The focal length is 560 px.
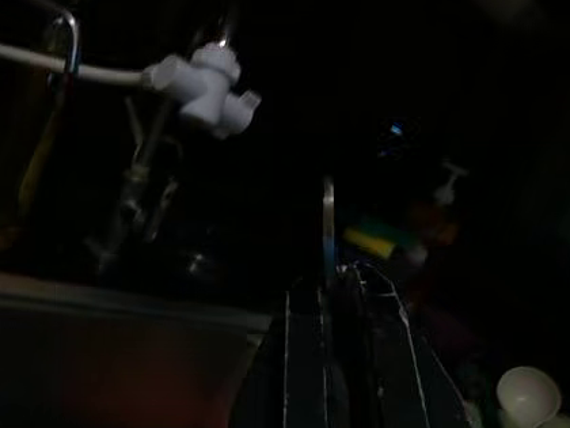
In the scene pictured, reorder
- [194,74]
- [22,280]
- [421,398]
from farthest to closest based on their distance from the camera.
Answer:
[22,280], [194,74], [421,398]

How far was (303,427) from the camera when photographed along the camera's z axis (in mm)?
67

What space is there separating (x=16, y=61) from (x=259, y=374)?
18.25 inches

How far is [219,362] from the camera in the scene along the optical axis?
64.3cm

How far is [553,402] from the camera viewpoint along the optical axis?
666 millimetres

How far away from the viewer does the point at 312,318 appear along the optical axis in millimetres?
85

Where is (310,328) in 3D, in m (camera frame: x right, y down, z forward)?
(0.004, 0.017, 0.083)

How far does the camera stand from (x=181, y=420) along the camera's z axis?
2.120 ft

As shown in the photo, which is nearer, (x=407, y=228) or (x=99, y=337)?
(x=99, y=337)

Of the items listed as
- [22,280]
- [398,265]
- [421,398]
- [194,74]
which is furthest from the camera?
[398,265]

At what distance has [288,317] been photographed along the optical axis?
0.286 feet

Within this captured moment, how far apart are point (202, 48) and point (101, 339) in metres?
0.310

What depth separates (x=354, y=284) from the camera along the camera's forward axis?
0.092 metres

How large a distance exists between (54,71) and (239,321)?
0.347 metres

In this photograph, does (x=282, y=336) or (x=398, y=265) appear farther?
(x=398, y=265)

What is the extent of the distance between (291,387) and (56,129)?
1.588 feet

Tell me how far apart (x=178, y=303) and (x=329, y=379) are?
564 mm

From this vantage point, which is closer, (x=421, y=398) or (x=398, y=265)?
(x=421, y=398)

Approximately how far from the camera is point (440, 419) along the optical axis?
7.1cm

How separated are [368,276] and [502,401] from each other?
0.673 m

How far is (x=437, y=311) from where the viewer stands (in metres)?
0.807

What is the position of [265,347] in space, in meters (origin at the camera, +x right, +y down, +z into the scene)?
(-0.003, 0.020, 0.084)

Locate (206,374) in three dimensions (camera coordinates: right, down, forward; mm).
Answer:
(-90, 185, 641)
